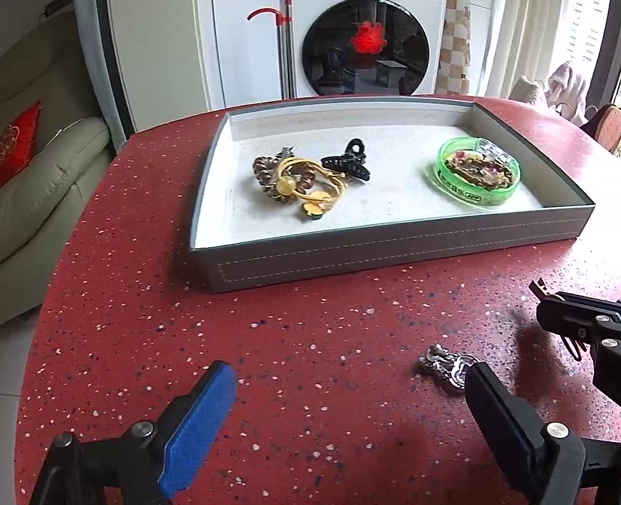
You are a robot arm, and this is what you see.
the surface at (191, 434) or the surface at (184, 156) in front: surface at (191, 434)
the surface at (588, 170) to the surface at (434, 80) straight line (centimeters): 104
the surface at (362, 91) to the surface at (191, 434) straight line (centimeters): 129
the surface at (588, 170) or the surface at (434, 80) in front: surface at (588, 170)
the surface at (362, 91) depth estimate (centimeters): 113
